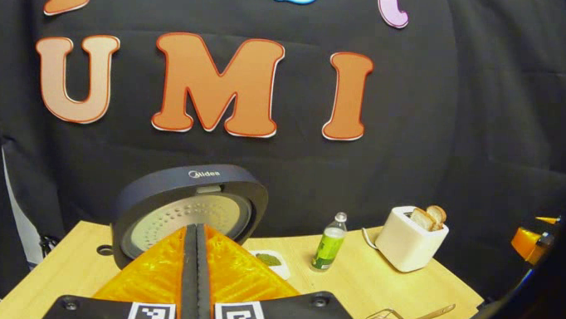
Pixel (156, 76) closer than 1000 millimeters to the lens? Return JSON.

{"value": true}

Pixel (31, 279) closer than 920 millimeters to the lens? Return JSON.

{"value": true}

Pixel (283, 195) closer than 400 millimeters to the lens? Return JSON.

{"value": false}

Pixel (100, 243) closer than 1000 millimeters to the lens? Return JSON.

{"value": true}

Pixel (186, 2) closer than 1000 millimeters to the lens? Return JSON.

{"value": true}

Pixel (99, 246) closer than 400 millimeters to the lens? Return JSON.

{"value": false}

